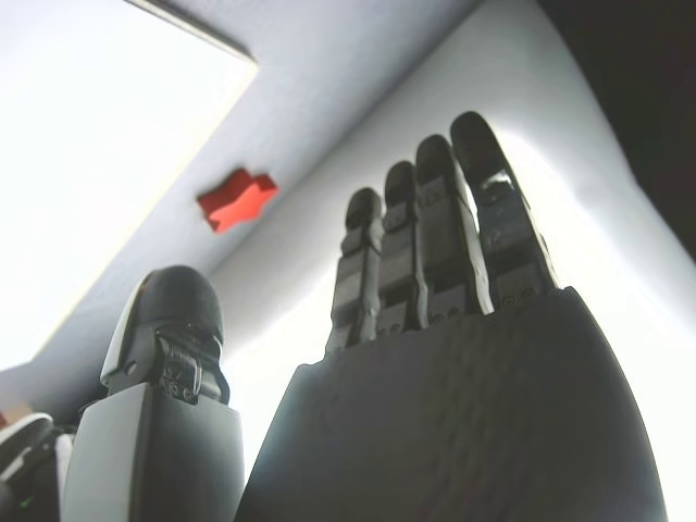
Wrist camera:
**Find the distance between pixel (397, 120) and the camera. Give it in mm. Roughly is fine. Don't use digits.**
Three hundred forty-seven millimetres.

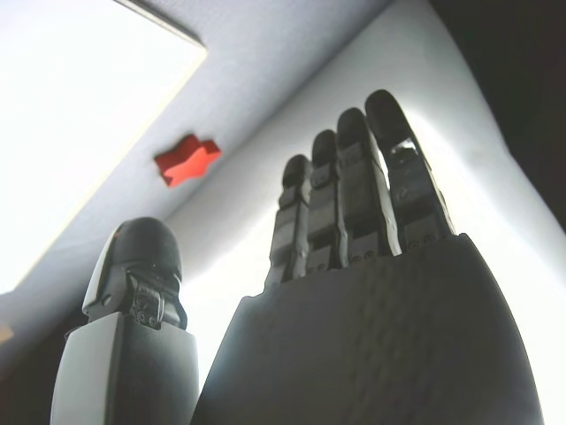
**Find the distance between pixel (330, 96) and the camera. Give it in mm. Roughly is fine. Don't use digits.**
Three hundred forty-six millimetres.

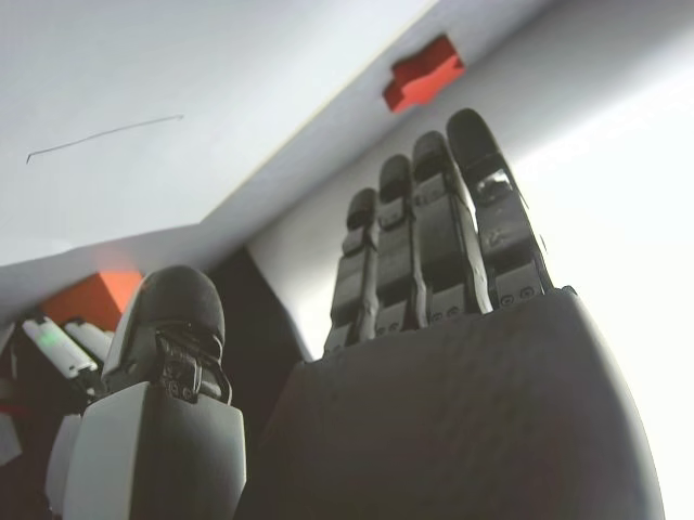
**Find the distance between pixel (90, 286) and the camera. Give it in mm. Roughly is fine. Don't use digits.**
Two hundred two millimetres.

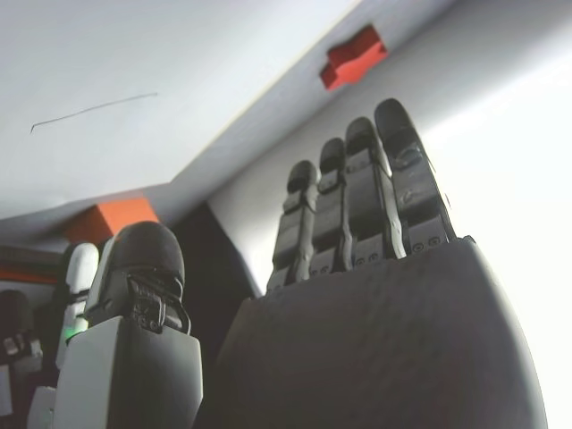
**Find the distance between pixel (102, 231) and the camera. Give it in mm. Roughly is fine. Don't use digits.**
One hundred ninety-one millimetres.

